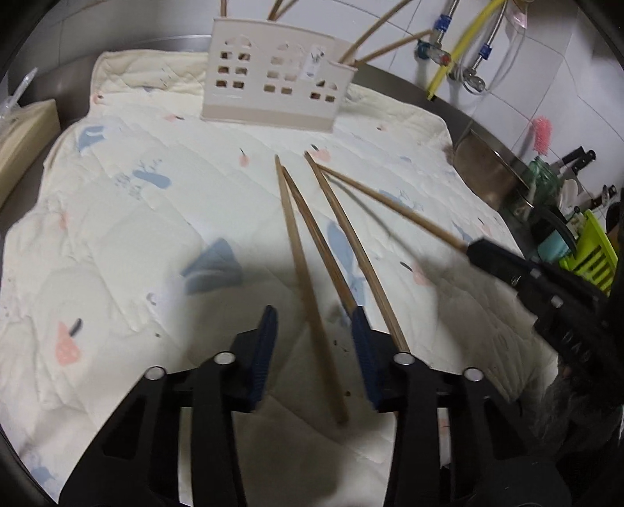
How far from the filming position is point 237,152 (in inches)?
8.98

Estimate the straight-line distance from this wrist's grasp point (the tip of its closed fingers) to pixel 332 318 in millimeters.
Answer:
20

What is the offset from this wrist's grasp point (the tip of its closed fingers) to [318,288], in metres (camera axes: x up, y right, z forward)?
(0.011, 0.003, 0.026)

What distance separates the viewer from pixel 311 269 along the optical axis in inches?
6.49

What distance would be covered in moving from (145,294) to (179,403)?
0.083 m

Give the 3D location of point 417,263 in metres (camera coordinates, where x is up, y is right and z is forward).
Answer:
(-0.010, 0.093, 0.202)

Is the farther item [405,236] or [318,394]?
[405,236]

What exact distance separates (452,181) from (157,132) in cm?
46.4

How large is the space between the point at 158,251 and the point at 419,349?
19.1cm

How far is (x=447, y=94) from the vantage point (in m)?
0.432

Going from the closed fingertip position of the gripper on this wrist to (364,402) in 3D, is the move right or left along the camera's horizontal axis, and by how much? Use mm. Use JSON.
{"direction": "right", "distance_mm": 29}

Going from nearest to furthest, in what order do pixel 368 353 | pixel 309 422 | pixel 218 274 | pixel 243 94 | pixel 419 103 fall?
pixel 368 353, pixel 309 422, pixel 218 274, pixel 243 94, pixel 419 103

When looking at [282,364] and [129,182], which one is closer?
[282,364]

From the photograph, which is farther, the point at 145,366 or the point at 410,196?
the point at 410,196

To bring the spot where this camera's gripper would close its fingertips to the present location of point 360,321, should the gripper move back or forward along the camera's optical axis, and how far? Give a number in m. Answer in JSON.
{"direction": "back", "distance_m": 0.030}

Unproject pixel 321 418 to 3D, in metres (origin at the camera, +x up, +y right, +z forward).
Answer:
(-0.089, 0.004, 0.106)

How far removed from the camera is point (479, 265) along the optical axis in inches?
5.04

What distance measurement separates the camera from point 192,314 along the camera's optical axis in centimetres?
12.1

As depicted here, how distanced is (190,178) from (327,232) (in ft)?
0.427

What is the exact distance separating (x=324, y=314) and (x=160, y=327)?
9.9cm

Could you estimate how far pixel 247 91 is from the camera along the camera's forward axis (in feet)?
0.790

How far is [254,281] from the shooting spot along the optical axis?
147mm

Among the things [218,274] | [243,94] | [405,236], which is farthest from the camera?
[243,94]

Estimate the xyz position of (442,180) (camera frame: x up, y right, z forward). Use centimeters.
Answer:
(12.0, 21.6, 35.2)

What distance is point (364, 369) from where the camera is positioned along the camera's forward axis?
8.2cm

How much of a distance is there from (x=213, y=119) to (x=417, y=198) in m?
0.281

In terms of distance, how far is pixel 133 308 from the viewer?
10.9 centimetres
